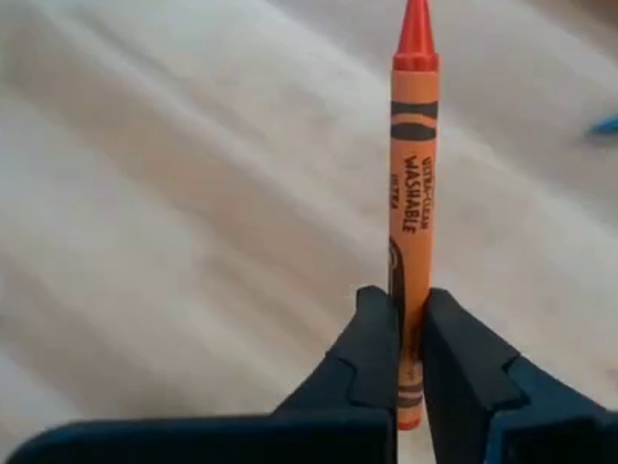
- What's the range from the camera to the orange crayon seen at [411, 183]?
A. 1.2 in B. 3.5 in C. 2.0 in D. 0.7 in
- B
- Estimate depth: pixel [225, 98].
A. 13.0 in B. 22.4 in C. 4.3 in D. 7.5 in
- D
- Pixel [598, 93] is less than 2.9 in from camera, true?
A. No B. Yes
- A
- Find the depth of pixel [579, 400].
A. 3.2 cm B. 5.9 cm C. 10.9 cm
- B
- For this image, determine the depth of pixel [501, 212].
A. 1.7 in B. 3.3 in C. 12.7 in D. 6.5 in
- D
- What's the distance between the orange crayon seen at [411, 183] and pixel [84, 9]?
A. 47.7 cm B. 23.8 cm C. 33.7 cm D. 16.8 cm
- D
